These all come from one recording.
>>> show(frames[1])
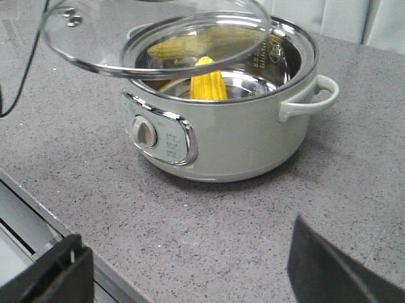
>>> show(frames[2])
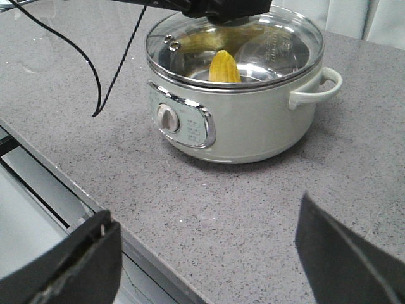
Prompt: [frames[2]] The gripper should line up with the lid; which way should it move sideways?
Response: right

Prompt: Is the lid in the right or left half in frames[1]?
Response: left

